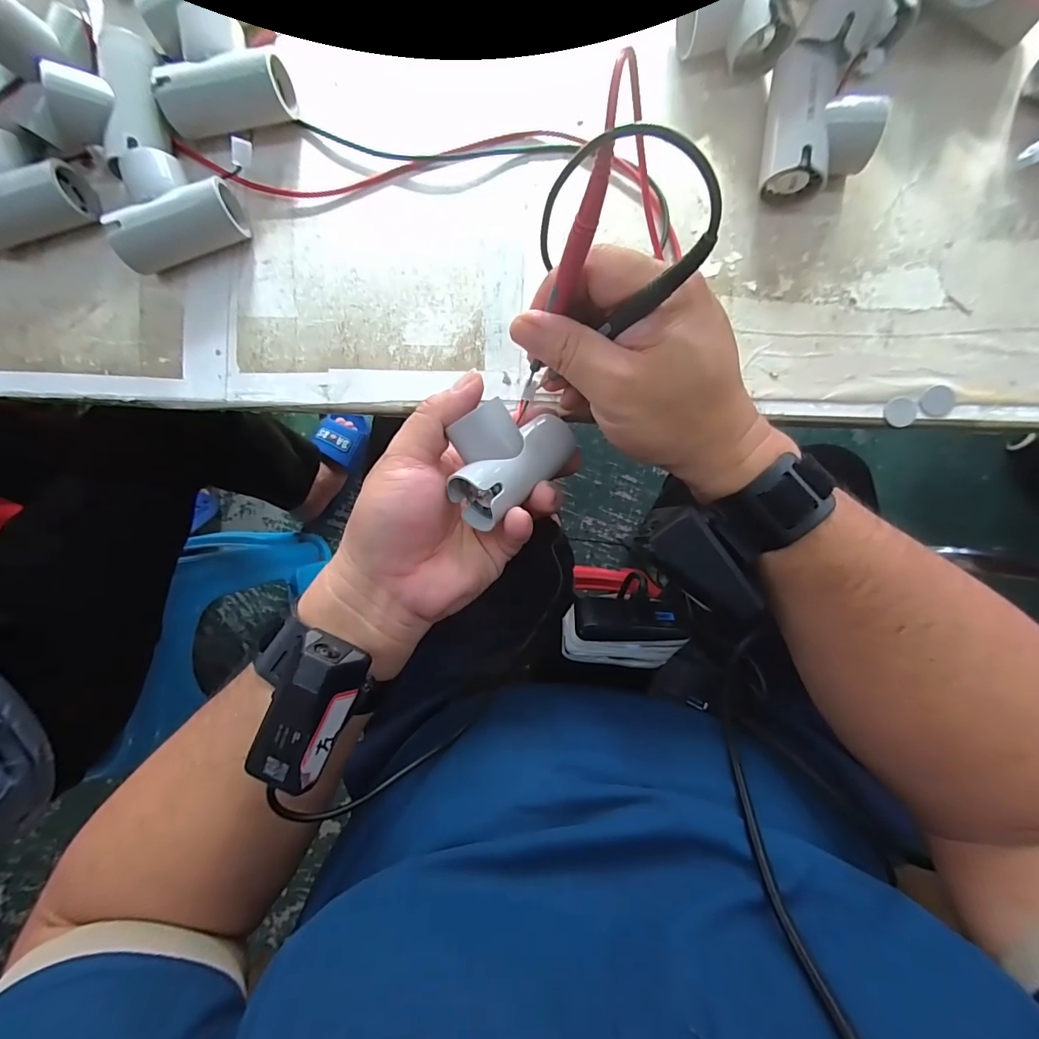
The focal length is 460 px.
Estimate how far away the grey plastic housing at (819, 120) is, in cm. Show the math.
Edge pixels: (810, 41), (810, 193)
Physical span ≈ 8.7 cm
Span in the image = 193 − 41 = 152 px
Distance from the camera = focal length × physical span / span in the image = 460 × 8.7 / 152 = 26.3 cm
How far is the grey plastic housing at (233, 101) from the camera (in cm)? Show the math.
Edge pixels: (157, 105), (291, 80)
Physical span ≈ 8.4 cm
Span in the image = √((291 − 157)² + (105 − 80)²) = 136 px
Distance from the camera = focal length × physical span / span in the image = 460 × 8.4 / 136 = 28.4 cm
